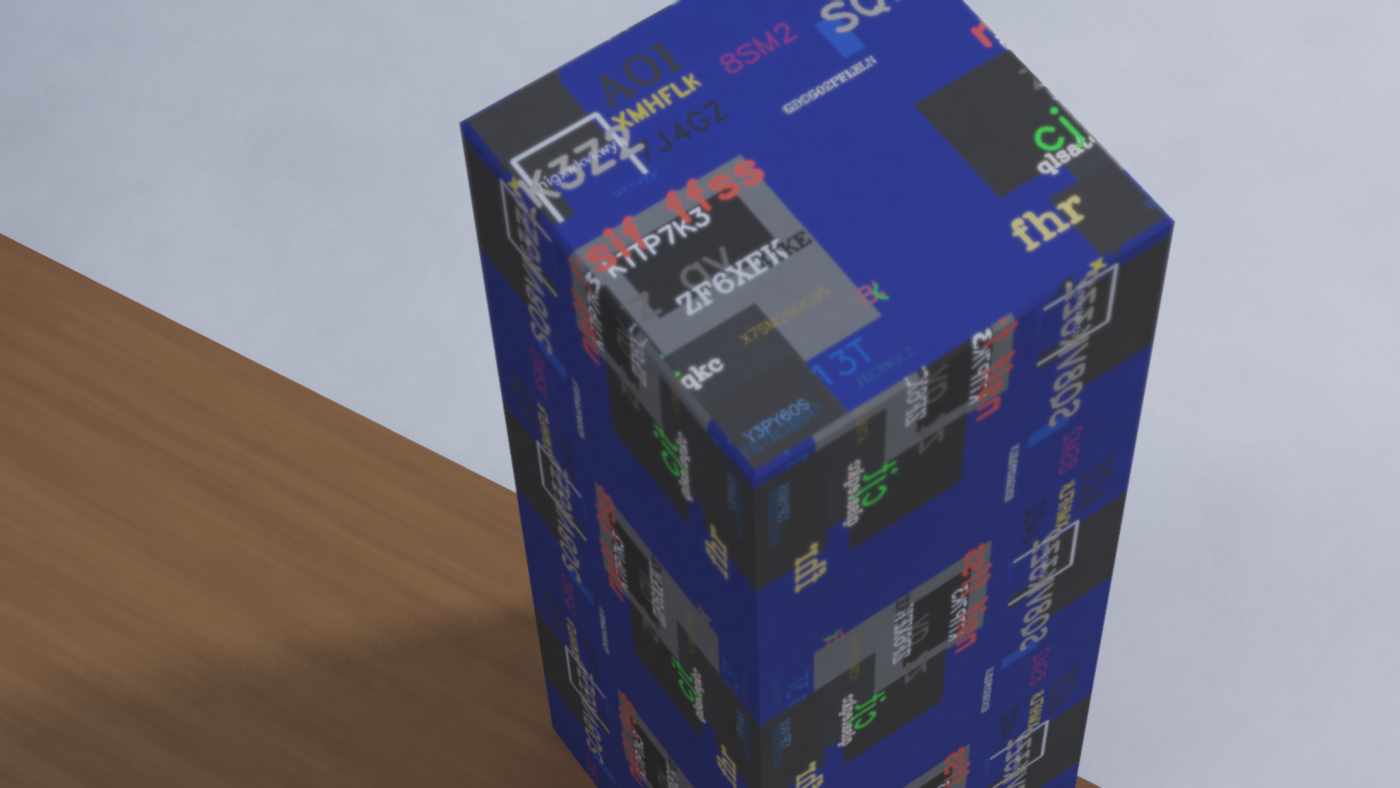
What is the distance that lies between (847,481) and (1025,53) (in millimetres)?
284

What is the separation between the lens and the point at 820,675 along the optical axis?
46.8cm

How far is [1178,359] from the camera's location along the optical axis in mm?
647

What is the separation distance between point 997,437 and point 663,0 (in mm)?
278

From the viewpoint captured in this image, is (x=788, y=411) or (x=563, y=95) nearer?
(x=788, y=411)

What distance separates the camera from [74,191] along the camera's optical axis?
67.7cm

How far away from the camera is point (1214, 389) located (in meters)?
0.643

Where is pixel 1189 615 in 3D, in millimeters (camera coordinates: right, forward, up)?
(96, 615, -44)

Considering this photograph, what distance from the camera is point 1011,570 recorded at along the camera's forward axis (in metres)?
0.484

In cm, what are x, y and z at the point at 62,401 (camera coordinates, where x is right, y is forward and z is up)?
(-13.2, 64.7, -0.2)

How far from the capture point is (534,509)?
20.54 inches

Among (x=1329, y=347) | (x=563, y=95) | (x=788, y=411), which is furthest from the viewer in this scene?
(x=1329, y=347)

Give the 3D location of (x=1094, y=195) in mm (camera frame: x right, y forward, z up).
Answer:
(54, 428, 27)

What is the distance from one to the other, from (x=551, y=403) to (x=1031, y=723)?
117 millimetres

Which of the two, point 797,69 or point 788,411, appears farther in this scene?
point 797,69

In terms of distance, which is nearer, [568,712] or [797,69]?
[797,69]

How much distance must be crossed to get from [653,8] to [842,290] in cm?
28.9

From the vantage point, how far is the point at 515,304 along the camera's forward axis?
46.4 centimetres

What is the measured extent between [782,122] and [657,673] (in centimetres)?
11.1

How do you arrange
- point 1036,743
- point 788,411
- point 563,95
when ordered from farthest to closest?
point 1036,743 → point 563,95 → point 788,411

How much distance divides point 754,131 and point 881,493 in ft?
0.175

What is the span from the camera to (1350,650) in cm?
61.0

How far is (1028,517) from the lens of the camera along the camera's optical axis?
18.60 inches
